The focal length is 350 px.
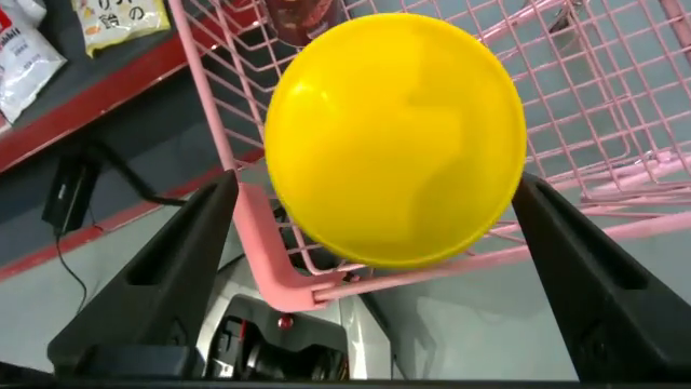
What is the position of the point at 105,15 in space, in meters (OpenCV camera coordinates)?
(-0.307, -0.242, 0.461)

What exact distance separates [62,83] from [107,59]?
0.09 metres

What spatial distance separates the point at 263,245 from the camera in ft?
0.64

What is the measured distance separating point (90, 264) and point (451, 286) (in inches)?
42.85

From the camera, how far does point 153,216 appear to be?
40.94 inches

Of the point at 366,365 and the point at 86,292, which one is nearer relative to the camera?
the point at 366,365

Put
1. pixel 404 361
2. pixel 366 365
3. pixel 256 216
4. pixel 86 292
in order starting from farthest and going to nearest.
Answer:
pixel 86 292 → pixel 404 361 → pixel 366 365 → pixel 256 216

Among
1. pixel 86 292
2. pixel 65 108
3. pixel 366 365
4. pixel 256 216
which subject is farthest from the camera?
pixel 86 292

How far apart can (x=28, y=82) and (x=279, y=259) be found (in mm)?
550

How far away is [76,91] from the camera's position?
0.51 metres

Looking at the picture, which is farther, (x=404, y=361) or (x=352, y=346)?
(x=404, y=361)

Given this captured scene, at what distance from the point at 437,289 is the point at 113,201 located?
0.90m

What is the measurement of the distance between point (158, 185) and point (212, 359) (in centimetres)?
46.8

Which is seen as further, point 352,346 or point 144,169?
point 144,169

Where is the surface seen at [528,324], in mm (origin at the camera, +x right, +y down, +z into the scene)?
(422, 280, 788)

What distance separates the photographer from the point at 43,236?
1029 mm

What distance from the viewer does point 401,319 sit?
857 millimetres

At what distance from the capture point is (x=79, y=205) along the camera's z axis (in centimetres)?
99.1

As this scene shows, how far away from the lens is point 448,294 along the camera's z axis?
2.731 feet

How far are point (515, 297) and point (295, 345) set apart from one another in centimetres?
49.9

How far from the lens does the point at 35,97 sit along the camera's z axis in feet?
1.71

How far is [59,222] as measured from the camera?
978 mm

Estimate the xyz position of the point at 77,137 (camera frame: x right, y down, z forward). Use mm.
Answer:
(-739, -175, 994)
